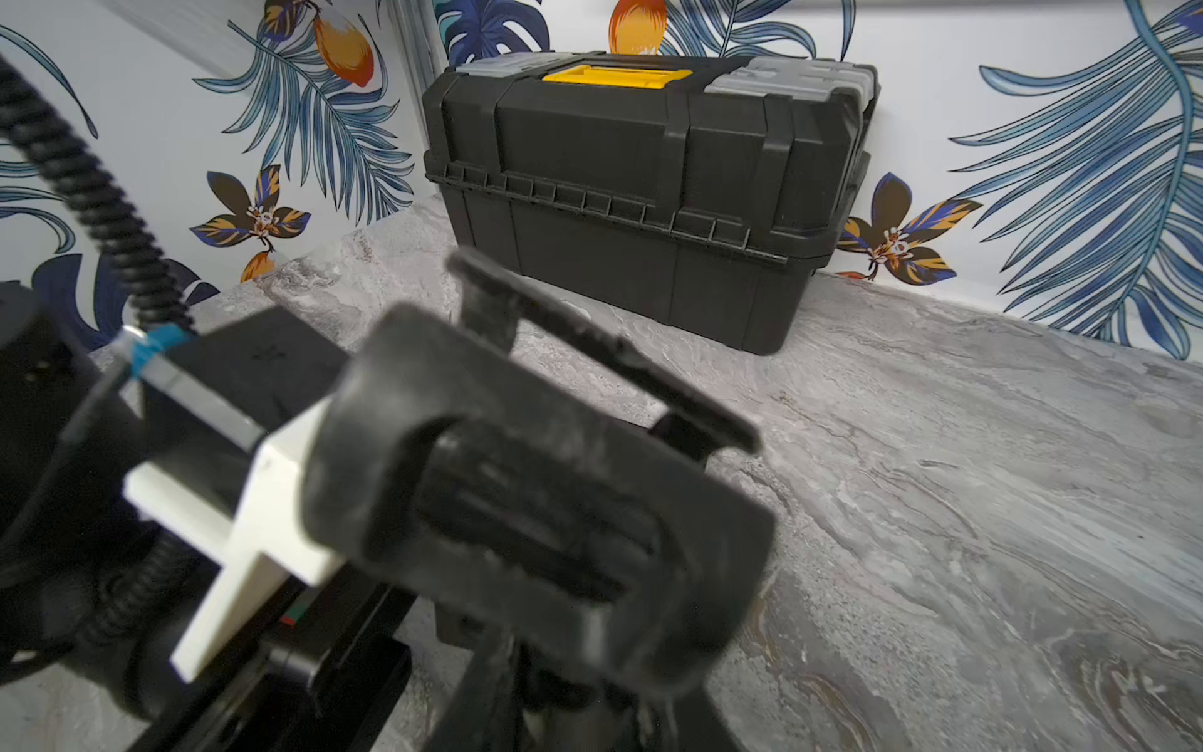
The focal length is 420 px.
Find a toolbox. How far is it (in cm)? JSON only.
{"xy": [644, 195], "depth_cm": 34.6}
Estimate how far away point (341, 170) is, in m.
0.645
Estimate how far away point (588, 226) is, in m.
0.393
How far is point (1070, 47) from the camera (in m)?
0.316
